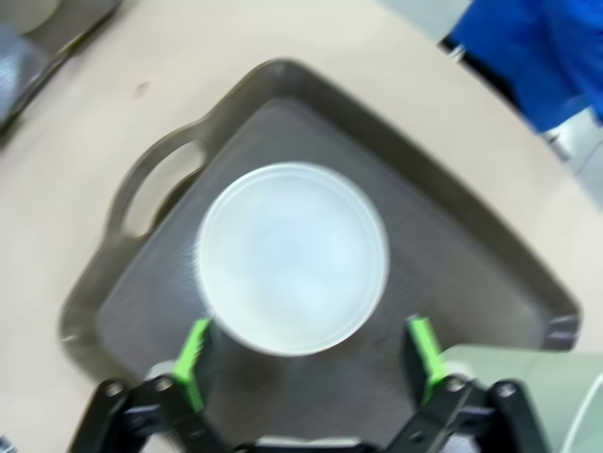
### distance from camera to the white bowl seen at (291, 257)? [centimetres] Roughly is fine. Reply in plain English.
Maybe 24cm.

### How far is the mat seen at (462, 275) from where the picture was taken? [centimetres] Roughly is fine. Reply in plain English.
It's about 27cm away.

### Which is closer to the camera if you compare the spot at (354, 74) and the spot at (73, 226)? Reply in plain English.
The closer one is the spot at (73, 226).

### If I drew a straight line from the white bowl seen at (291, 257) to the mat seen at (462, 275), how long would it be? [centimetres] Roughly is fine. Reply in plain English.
Estimated: 15cm.

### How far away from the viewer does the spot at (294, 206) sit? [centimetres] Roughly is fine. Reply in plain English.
Estimated at 23cm.

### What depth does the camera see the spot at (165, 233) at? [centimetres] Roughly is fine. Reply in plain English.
It's roughly 24cm from the lens.

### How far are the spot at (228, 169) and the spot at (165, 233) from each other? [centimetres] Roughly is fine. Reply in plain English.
My estimate is 7cm.

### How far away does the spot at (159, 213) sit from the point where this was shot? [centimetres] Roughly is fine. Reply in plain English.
About 24cm.

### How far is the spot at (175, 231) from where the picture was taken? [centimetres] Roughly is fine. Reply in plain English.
24cm or so.

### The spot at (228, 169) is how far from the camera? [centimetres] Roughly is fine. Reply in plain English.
I'd estimate 26cm.

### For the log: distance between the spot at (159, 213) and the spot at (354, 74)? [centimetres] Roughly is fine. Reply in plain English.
About 21cm, straight-line.

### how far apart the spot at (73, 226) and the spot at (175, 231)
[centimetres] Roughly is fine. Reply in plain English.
~9cm

